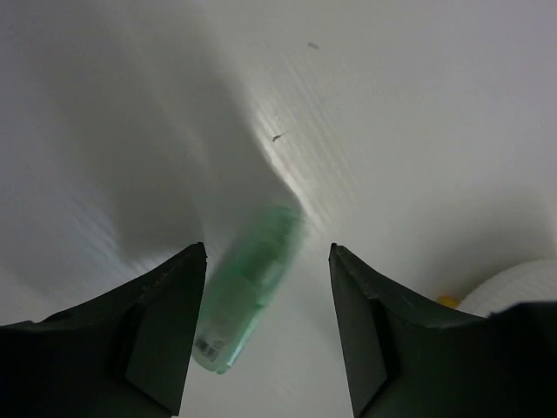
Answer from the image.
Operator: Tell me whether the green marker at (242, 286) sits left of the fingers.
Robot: Yes.
